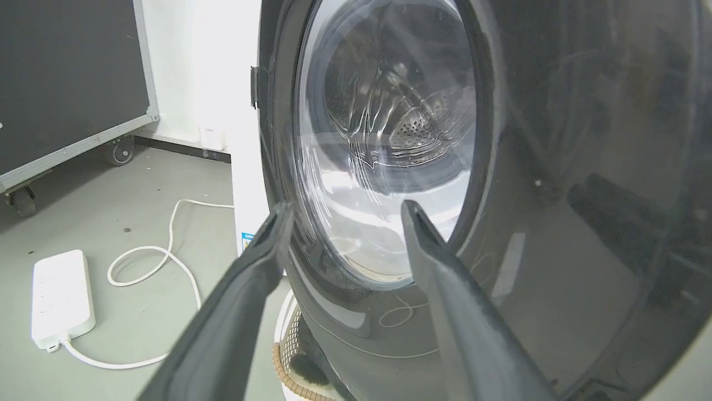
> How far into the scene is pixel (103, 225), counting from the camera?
The camera sees pixel (103, 225) at a depth of 0.746 meters.
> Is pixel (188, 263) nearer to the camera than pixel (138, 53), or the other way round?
Between pixel (138, 53) and pixel (188, 263), the one more in the foreground is pixel (188, 263).
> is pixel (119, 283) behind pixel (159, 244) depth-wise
no
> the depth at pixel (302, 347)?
Pixel (302, 347) is at a depth of 0.506 meters.
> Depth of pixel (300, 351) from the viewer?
The camera is separated from pixel (300, 351) by 0.508 meters.
